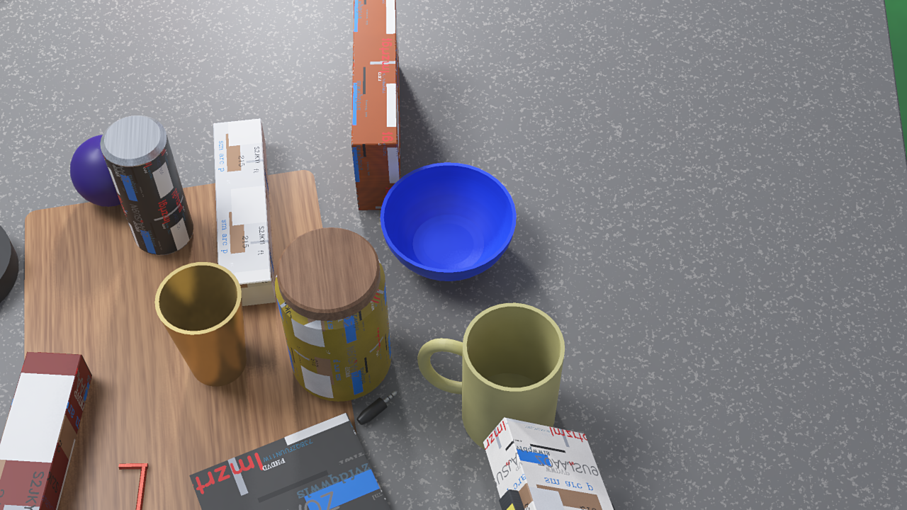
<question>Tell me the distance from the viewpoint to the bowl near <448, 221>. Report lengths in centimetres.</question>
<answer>About 111.2 cm from the camera.</answer>
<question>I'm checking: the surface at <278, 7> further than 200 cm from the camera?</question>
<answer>No</answer>
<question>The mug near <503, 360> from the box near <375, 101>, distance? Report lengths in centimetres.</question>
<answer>About 25.2 cm apart.</answer>
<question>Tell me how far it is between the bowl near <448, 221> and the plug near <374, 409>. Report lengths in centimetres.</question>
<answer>Best guess: 20.0 cm.</answer>
